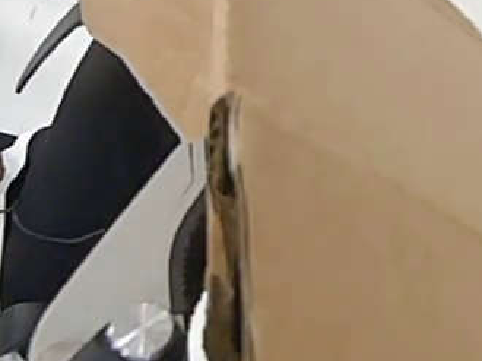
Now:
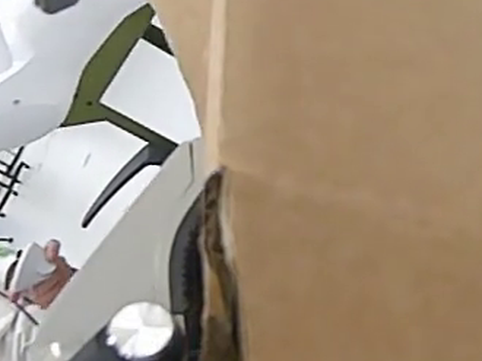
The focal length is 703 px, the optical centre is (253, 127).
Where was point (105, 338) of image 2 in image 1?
on the gripper
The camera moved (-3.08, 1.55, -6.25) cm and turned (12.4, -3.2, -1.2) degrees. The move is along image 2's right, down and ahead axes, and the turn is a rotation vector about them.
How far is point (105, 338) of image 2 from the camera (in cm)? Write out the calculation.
Match in image 1: it moves with the camera, so can't triangulate
Depth by eye ≈ 8.2 cm
